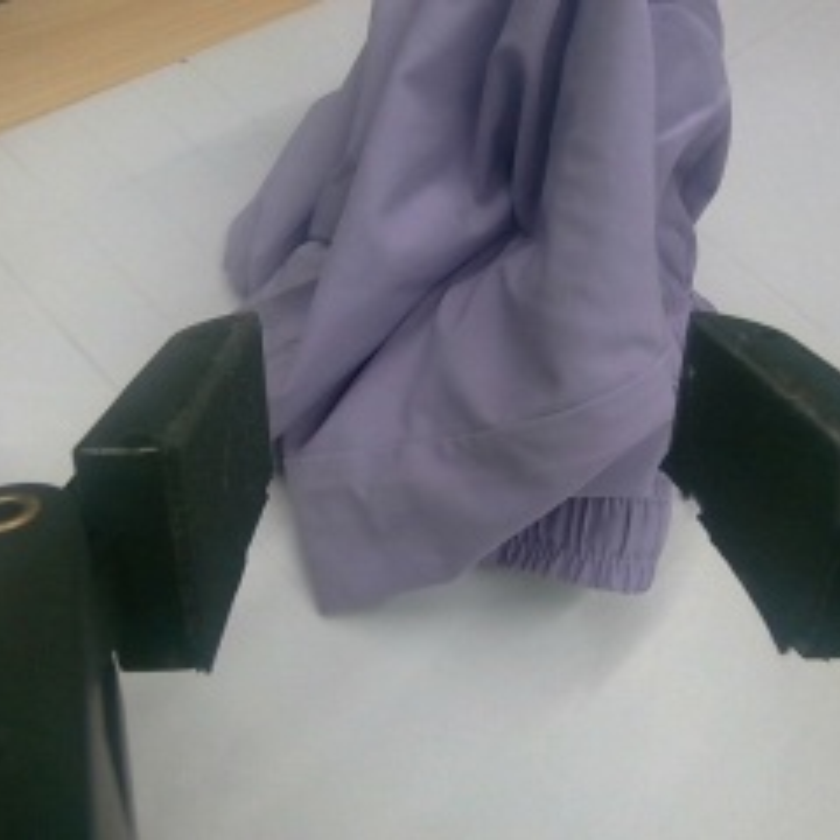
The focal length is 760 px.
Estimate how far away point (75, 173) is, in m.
0.298
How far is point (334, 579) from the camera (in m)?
0.229
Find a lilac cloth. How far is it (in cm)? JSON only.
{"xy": [463, 243], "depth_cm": 22.2}
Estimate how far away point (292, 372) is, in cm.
22.8
